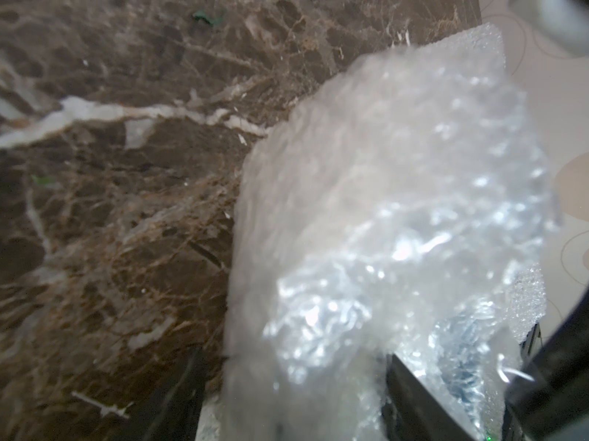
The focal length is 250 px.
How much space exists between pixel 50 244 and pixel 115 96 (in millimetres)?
50

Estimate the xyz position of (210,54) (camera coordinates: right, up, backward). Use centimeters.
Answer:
(-3.7, 6.8, -10.6)

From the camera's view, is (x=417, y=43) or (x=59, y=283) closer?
(x=59, y=283)

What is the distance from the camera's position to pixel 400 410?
67 mm

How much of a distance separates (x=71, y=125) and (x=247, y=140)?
0.063m

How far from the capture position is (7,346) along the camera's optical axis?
66mm

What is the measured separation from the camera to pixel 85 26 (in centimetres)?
8.0

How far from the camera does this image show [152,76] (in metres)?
0.091

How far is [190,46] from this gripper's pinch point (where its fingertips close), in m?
0.124

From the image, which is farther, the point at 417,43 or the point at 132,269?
the point at 417,43

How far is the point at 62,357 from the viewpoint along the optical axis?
7.3 cm

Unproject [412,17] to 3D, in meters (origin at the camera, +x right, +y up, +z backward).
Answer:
(0.105, 0.169, -0.223)

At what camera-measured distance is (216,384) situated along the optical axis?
9.4cm

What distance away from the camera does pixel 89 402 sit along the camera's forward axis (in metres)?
0.076

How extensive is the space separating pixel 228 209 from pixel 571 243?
57.2 centimetres

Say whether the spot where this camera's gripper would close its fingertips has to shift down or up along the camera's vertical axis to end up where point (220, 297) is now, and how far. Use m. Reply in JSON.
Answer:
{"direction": "up", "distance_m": 0.020}

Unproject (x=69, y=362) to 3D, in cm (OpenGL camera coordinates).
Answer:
(-6.9, -4.1, -7.4)

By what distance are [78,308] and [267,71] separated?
120 mm

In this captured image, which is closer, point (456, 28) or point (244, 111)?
point (244, 111)

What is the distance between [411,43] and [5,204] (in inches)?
10.82

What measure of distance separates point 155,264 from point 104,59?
2.71 inches

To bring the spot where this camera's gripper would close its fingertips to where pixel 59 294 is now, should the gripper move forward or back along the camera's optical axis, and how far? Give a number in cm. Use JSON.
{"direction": "back", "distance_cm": 2.2}

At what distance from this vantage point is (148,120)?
0.295 feet

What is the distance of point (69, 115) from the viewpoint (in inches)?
3.00

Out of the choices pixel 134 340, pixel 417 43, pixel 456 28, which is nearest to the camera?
pixel 134 340

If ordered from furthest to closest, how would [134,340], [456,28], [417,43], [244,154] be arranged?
[456,28]
[417,43]
[244,154]
[134,340]

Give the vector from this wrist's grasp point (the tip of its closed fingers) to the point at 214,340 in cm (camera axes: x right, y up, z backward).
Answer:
(-3.0, 0.4, -0.6)
